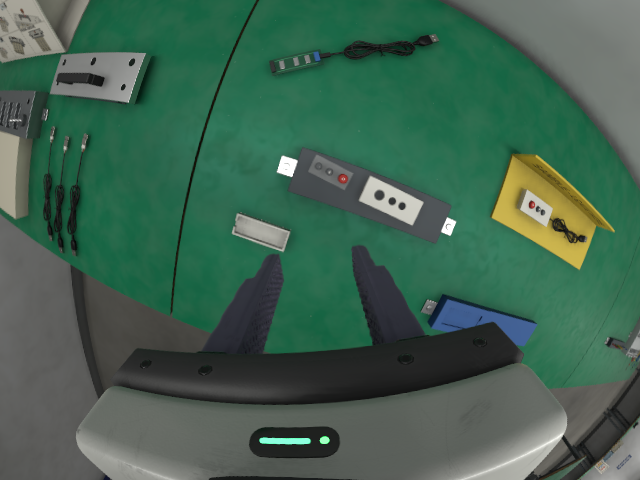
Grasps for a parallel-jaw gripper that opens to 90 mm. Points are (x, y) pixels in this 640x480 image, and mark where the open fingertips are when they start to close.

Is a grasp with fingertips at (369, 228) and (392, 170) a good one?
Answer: Yes

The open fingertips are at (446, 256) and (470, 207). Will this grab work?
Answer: No

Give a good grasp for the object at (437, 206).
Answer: [[363, 224], [385, 167]]

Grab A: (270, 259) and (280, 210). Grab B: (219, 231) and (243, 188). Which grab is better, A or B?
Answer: A

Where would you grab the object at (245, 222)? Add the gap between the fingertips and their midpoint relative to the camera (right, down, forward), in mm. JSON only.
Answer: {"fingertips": [[256, 248], [267, 213]], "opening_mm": 53, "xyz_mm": [-80, -12, 359]}

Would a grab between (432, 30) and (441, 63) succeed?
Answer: No

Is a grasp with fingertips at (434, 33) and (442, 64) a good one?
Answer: No

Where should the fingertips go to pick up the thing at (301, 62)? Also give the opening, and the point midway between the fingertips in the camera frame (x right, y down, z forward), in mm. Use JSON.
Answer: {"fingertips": [[354, 36], [363, 66]], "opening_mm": 48, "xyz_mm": [52, -251, 290]}

